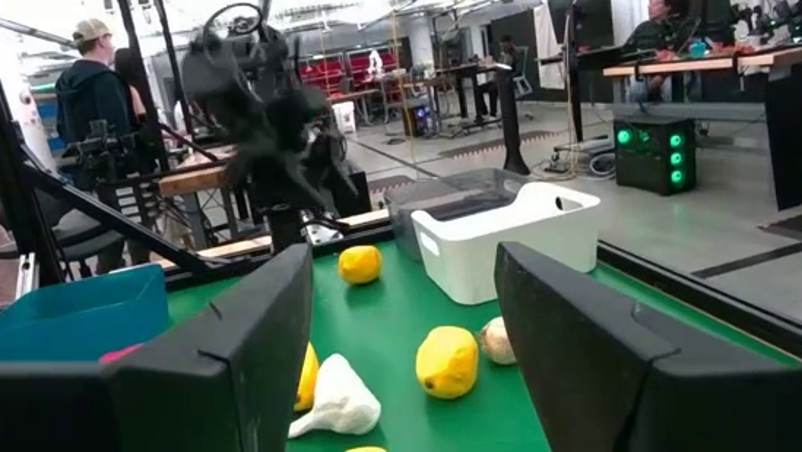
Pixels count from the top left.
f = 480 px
With the gripper held fixed, is a leftward move what the garlic bulb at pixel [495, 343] needs to line up with it?
Yes
If the fruit at pixel [447, 354] stays put, must the gripper move to the right to align with it?
Yes
Would 28 cm of travel straight ahead put the fingertips further forward than the fruit at pixel [447, 354]?
Yes
